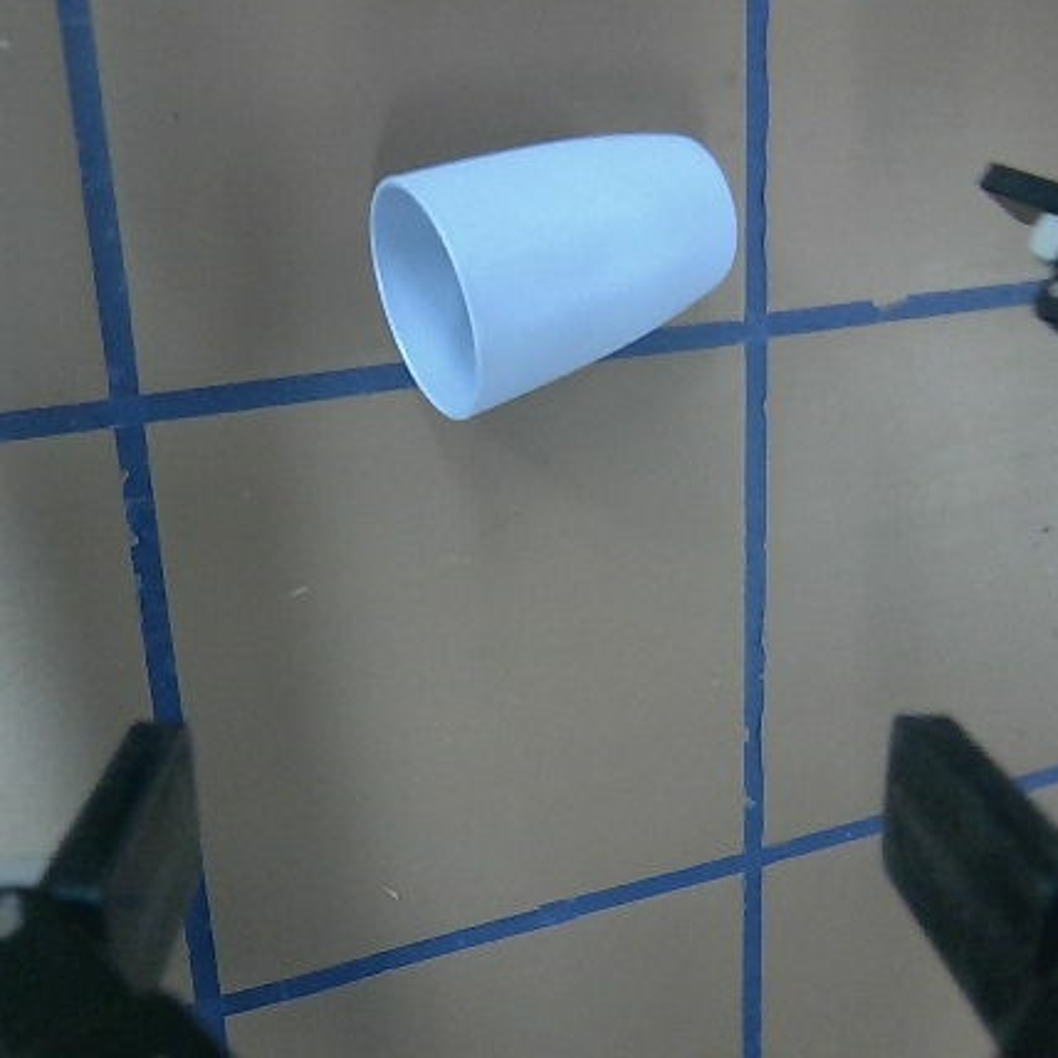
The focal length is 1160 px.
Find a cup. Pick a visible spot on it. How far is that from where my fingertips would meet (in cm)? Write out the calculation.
Where the fingertips would meet: at (538, 741), depth ~ 15.9 cm
Cup: at (525, 260), depth ~ 34.1 cm
Ahead = object depth - fingertip depth = 34.1 - 15.9 = 18.2 cm
Right of the fingertips ~ 0.9 cm
Down from the fingertips ~ -9.8 cm
Total distance = sqrt(ahead**2 + right**2 + down**2) = sqrt(18.2**2 + 0.9**2 + (-9.8)**2) = 20.7 cm
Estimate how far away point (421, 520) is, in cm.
42.9
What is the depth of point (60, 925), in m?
0.102
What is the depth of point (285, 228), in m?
0.389
